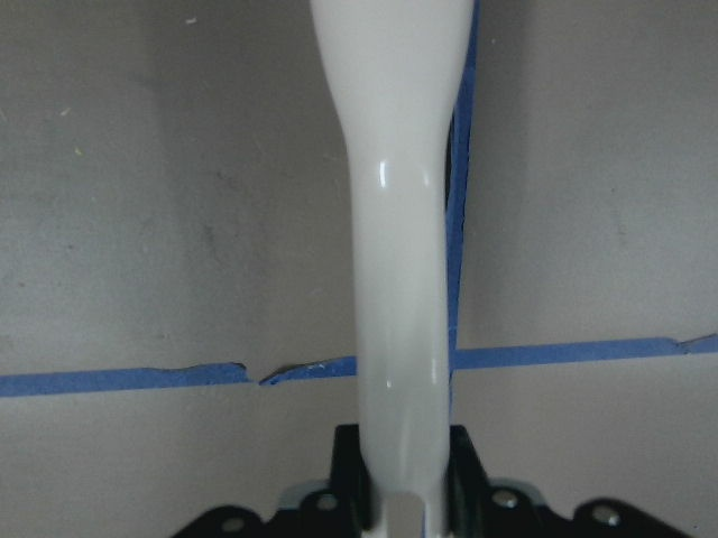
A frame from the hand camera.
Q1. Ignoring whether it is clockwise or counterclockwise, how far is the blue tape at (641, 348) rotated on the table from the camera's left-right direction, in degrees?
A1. 0

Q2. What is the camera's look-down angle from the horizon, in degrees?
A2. 68

